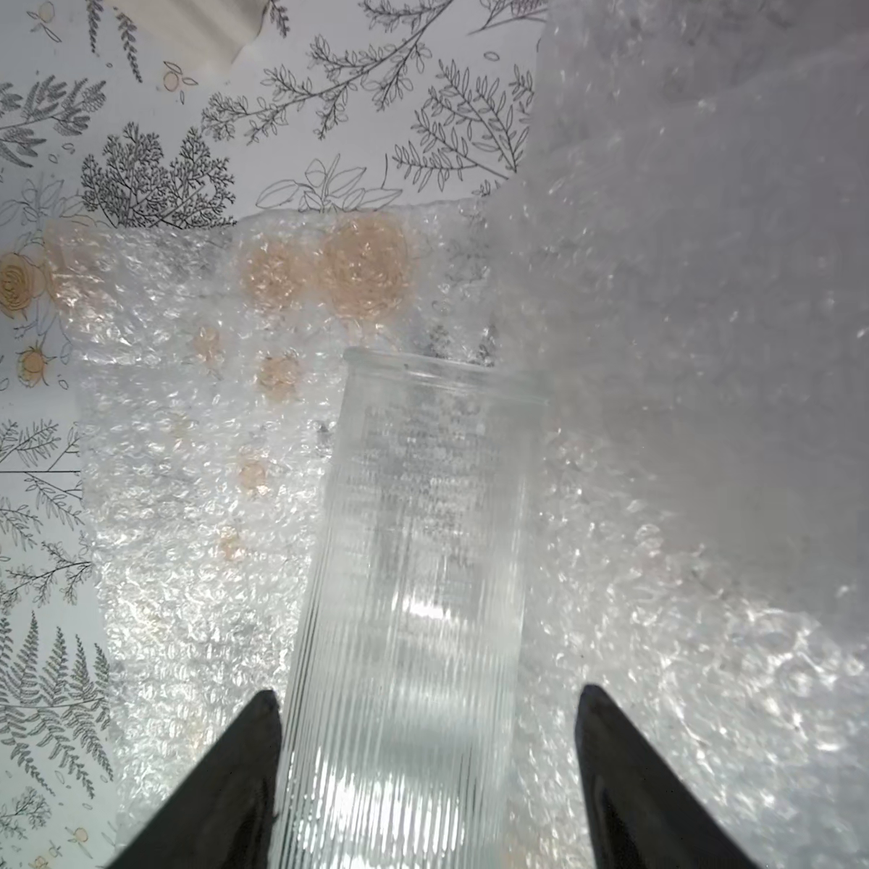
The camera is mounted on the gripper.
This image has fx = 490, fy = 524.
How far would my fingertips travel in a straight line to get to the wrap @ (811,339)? 6 in.
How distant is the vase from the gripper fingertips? 4 in.
